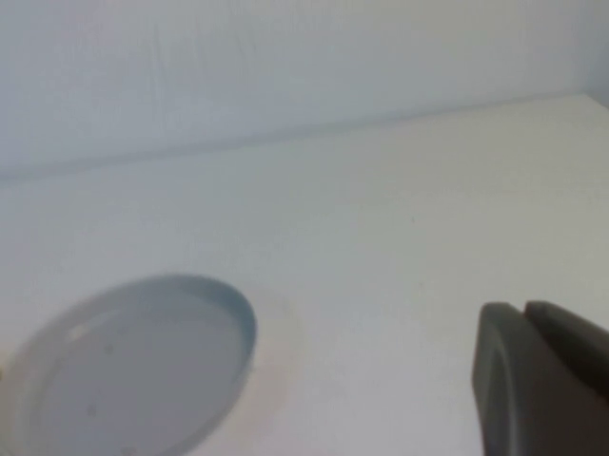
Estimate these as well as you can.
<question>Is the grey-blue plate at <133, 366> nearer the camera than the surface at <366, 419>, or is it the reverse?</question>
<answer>the surface at <366, 419></answer>
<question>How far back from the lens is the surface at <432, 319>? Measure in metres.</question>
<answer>0.373 metres</answer>
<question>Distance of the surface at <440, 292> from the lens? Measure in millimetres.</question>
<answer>396 millimetres</answer>
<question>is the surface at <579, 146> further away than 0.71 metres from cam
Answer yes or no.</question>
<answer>no</answer>
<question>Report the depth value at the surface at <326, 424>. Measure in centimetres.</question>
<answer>31.4 centimetres</answer>
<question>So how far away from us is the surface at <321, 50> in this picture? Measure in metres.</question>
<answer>0.610 metres</answer>
